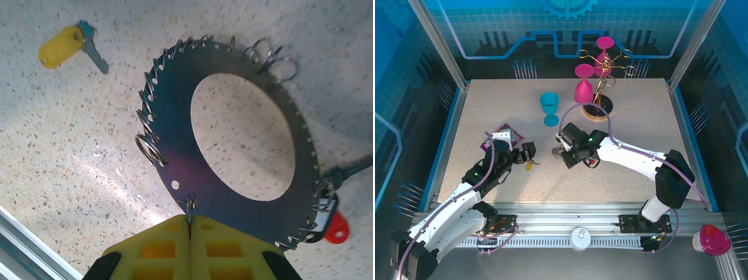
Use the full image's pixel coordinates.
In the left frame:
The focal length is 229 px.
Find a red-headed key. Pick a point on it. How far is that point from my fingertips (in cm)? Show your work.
Where the fingertips would meet: at (190, 227), depth ≈ 9.3 cm
Red-headed key: at (332, 225), depth ≈ 18.6 cm
Ahead = object depth - fingertip depth = 18.6 - 9.3 = 9.3 cm
Right of the fingertips ≈ 11.8 cm
Down from the fingertips ≈ 3.4 cm
Straight-line distance = √(ahead² + right² + down²) = √(9.3² + 11.8² + 3.4²) = 15.4 cm
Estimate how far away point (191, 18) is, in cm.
19.2
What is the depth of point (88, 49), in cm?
20.3
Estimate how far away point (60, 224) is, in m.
0.21
